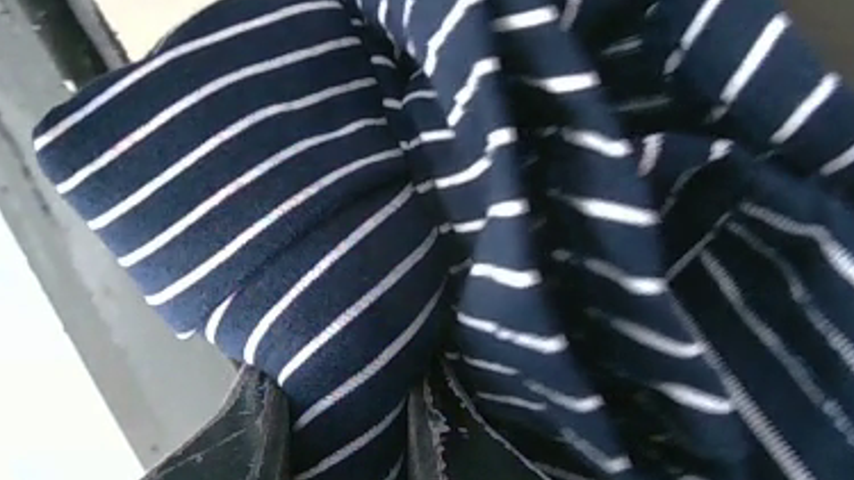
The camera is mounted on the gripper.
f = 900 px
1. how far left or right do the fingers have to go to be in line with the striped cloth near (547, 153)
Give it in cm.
Estimate: 2.0 cm to the right.
